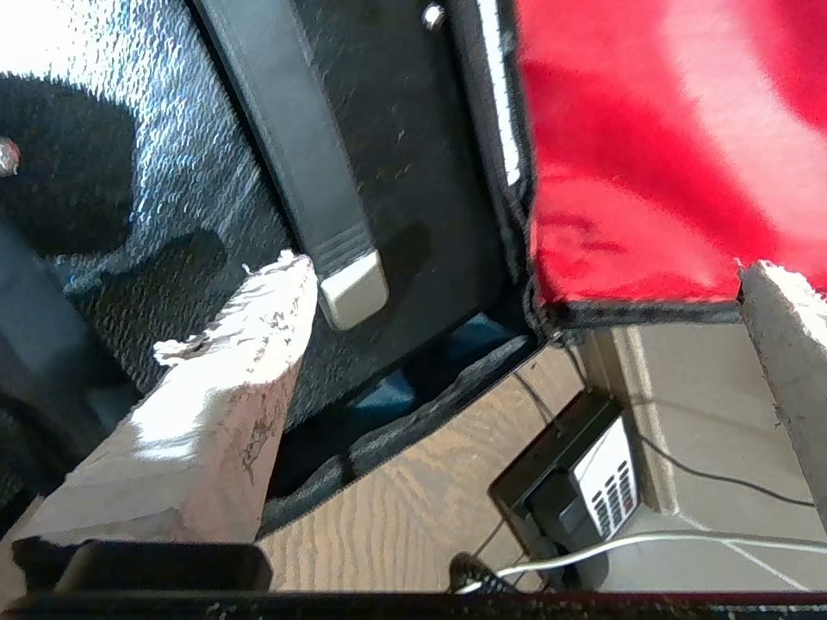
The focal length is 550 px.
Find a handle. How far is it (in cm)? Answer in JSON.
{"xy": [302, 163], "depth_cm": 18.3}
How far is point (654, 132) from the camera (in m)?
0.233
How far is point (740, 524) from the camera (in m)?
0.609
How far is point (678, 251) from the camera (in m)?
0.256
